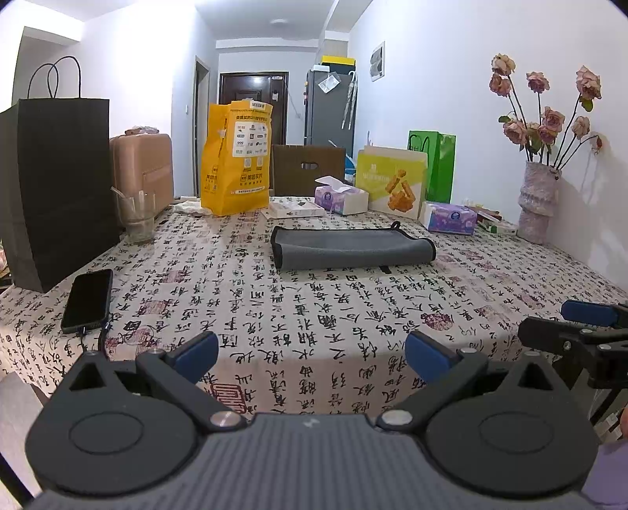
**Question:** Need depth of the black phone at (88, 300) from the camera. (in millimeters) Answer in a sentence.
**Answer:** Measured from the camera, the black phone at (88, 300) is 329 millimeters away.

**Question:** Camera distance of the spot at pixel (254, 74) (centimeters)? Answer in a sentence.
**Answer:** Relative to the camera, the spot at pixel (254, 74) sits at a depth of 426.4 centimeters.

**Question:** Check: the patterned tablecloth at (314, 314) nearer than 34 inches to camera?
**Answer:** yes

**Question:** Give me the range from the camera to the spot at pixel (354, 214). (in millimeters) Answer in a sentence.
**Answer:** The range from the camera to the spot at pixel (354, 214) is 833 millimeters.

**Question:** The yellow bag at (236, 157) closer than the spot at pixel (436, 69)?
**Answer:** yes

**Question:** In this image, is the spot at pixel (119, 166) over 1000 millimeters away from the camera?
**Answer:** no

